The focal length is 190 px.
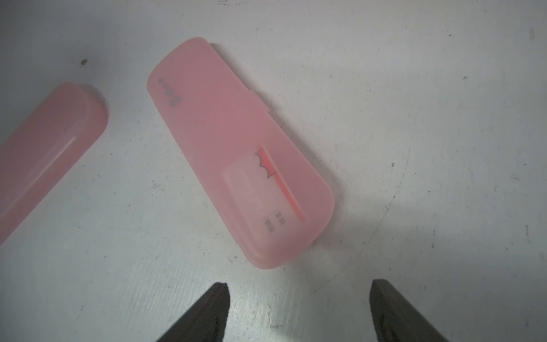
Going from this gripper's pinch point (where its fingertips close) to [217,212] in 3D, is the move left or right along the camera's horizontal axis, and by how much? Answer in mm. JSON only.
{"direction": "left", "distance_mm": 57}

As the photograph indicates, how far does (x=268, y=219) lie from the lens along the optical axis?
0.141m

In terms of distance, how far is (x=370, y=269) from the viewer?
0.128 meters

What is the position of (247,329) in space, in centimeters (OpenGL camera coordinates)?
(-2.3, -10.1, -13.4)

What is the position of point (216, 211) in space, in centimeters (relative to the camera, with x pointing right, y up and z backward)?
(-5.2, -2.8, -15.8)

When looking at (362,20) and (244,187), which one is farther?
(362,20)

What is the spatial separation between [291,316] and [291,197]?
75 mm

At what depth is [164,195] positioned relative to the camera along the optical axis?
17.0 cm

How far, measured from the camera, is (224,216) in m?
0.149

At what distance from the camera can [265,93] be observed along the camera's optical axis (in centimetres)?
17.5

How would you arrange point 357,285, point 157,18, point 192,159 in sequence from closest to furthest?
point 357,285
point 192,159
point 157,18

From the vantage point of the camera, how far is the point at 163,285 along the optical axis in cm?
15.2

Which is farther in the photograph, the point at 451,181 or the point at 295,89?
the point at 295,89

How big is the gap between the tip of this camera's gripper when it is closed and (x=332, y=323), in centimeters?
5.7

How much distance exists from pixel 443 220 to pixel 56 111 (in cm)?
37.8

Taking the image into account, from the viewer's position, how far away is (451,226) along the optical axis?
12.5 centimetres

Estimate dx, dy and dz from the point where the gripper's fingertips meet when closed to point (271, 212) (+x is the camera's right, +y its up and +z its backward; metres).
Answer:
(-0.012, 0.025, -0.047)

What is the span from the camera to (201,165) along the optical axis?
0.162m

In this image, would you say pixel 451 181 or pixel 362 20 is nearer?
pixel 451 181

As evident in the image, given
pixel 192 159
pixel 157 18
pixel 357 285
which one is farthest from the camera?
pixel 157 18

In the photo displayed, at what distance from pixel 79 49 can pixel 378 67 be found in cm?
35.3

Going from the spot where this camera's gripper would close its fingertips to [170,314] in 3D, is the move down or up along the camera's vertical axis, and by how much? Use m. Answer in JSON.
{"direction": "down", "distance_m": 0.048}

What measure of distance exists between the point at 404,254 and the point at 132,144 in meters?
0.250

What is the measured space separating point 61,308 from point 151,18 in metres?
0.291

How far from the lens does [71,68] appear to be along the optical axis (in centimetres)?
23.6

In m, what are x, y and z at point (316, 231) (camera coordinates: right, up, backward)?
(0.026, -0.037, -0.136)

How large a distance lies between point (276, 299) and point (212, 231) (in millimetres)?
68
